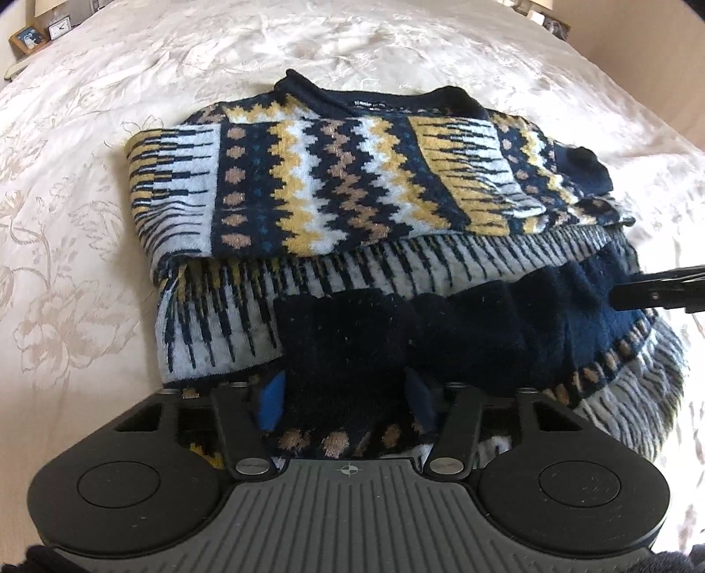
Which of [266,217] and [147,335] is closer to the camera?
[147,335]

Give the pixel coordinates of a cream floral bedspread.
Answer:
(66, 246)

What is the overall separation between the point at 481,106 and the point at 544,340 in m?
0.210

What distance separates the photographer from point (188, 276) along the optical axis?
14.4cm

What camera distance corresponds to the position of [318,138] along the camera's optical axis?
0.195 metres

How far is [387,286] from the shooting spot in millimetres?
156

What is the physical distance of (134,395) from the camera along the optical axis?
0.114m

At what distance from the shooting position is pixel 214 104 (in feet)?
0.650

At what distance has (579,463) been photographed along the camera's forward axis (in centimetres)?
5.2

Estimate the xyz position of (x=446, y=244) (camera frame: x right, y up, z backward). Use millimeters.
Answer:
(52, 28, -172)

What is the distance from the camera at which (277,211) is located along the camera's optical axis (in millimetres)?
164

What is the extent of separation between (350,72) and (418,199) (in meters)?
0.185

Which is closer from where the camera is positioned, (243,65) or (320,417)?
(320,417)

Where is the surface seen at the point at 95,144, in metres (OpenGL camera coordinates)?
(-0.203, 0.120, -0.179)

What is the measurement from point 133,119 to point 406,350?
0.269 meters

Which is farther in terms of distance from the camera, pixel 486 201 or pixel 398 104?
pixel 398 104

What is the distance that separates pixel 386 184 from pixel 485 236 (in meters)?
0.067

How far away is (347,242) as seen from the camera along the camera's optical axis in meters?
0.162
